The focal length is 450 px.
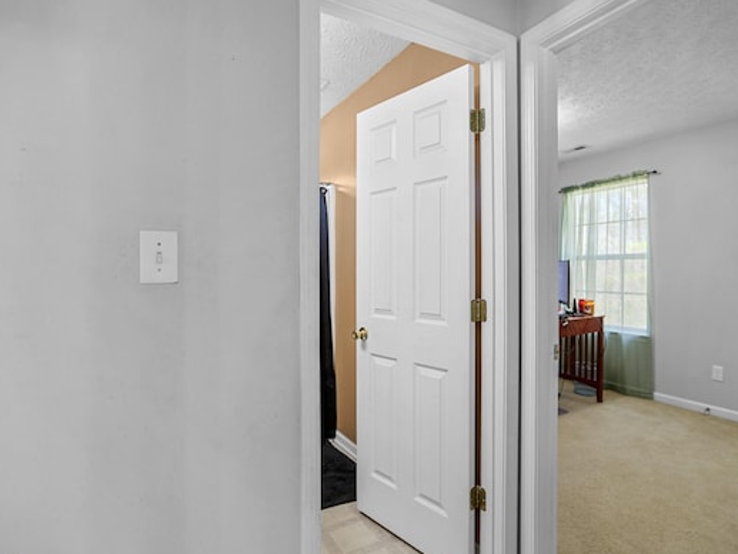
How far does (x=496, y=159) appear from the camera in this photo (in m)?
1.66

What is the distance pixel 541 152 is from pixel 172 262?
128 cm

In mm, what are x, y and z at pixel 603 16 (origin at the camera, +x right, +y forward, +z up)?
(749, 1407, 831)

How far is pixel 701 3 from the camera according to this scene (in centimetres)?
204

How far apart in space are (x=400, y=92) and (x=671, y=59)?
5.46 feet

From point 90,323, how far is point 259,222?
44cm

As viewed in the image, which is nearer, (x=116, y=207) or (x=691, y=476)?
(x=116, y=207)

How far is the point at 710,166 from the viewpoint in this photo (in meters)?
3.75

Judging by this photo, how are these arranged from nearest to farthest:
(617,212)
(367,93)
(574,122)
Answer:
(367,93) < (574,122) < (617,212)

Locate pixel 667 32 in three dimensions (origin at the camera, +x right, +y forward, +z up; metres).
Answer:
(1.57, 2.29, 1.28)

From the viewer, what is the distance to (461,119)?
175 centimetres

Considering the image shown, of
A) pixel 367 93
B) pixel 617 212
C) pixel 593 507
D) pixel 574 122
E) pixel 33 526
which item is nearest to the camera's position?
pixel 33 526

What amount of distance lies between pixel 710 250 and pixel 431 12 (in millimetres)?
3632

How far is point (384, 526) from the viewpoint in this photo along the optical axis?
207 cm

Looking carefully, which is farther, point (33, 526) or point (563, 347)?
point (563, 347)

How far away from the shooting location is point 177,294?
1.09 m

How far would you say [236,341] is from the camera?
115 cm

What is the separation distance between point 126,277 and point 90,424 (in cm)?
33

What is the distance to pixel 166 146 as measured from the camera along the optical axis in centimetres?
109

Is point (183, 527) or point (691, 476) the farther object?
point (691, 476)

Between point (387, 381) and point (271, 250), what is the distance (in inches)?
43.8

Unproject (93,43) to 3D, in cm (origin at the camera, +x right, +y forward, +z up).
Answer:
(-60, 103, 51)

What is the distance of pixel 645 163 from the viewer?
4.25 metres
